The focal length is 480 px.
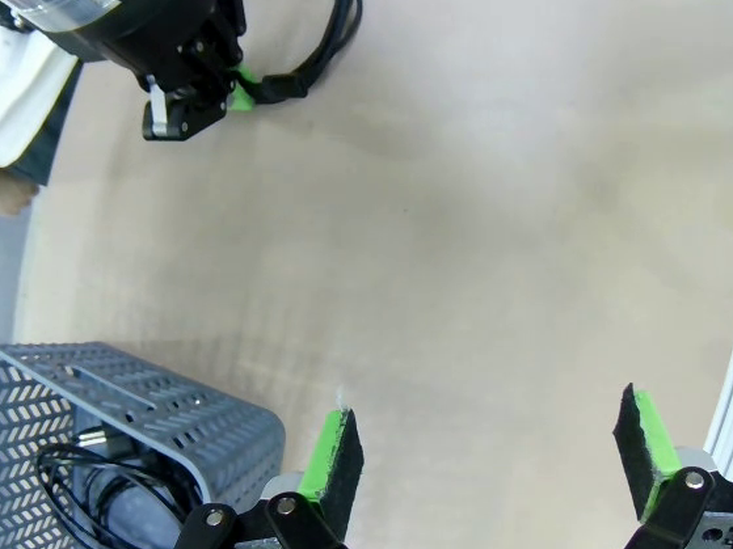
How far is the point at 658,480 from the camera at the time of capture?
8.4 cm

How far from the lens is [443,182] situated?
0.31 metres

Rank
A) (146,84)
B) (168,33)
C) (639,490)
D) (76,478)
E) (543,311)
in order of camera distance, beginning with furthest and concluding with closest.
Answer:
(76,478)
(543,311)
(146,84)
(168,33)
(639,490)

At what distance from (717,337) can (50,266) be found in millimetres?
562

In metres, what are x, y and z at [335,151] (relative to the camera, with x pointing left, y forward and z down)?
(0.022, 0.327, -0.087)

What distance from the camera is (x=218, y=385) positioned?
341mm

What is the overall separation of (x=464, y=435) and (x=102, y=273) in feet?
1.05

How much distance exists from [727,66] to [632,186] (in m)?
0.14

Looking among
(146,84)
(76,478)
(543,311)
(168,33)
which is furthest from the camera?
(76,478)

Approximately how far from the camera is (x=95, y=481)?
1.176 feet

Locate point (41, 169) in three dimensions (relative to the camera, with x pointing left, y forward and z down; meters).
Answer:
(0.329, 0.394, -0.106)

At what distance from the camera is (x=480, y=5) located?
1.010 feet

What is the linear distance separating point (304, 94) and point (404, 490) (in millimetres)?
292

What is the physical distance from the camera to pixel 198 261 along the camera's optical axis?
0.35 m

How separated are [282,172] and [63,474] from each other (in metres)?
0.34

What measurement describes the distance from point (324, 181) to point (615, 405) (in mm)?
254

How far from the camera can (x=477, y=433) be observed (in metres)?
0.30

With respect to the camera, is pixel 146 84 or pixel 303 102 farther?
pixel 303 102

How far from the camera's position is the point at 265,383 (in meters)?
0.33

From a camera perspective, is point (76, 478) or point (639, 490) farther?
point (76, 478)

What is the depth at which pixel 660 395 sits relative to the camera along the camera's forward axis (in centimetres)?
27.6

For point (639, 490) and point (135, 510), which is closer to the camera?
point (639, 490)

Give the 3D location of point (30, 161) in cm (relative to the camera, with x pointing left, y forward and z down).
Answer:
(33.3, 37.9, -11.2)
